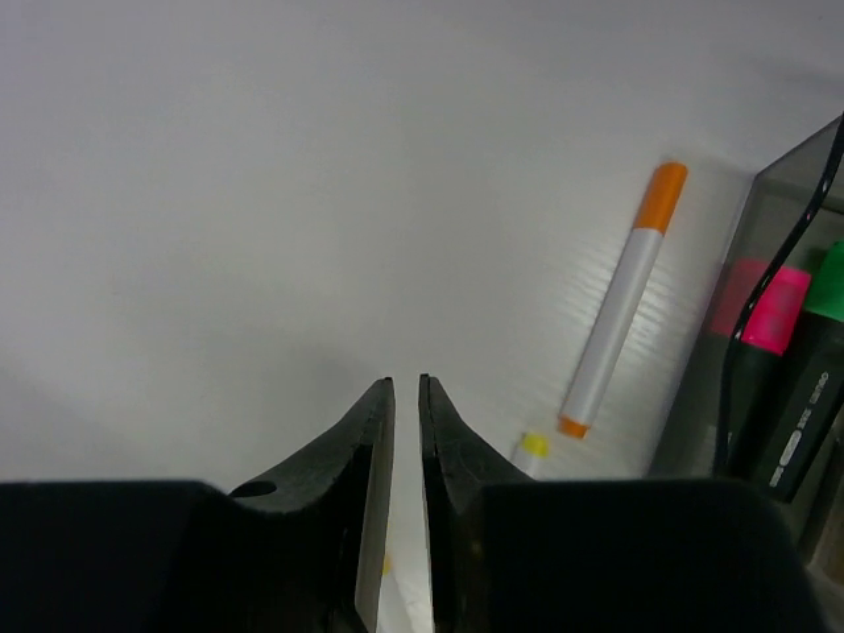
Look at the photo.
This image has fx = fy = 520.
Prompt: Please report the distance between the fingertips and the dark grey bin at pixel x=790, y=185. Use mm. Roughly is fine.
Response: 165

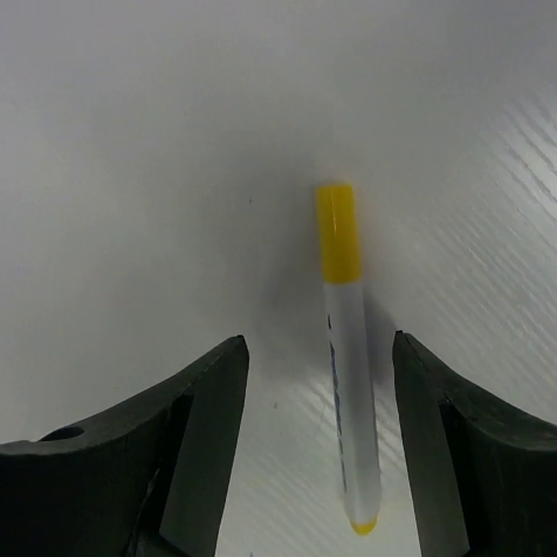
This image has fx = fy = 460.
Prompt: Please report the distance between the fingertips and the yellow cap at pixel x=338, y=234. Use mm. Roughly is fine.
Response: 36

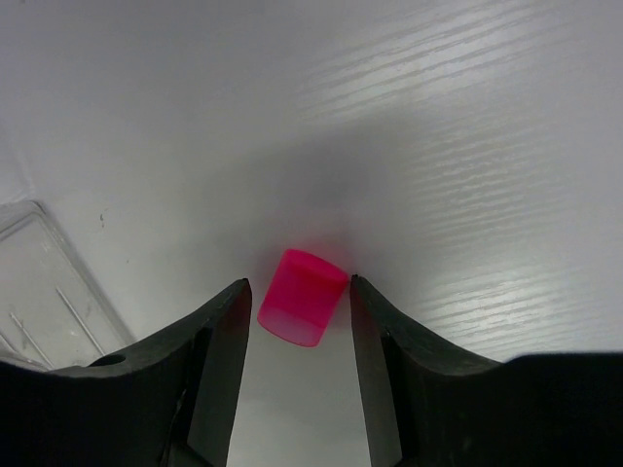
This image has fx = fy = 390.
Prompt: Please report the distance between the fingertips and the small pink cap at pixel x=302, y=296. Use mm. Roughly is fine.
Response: 4

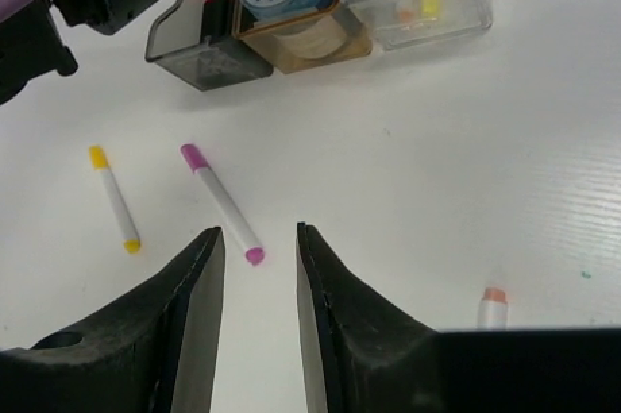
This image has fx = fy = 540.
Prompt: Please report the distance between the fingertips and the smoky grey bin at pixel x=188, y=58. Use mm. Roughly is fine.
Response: 271

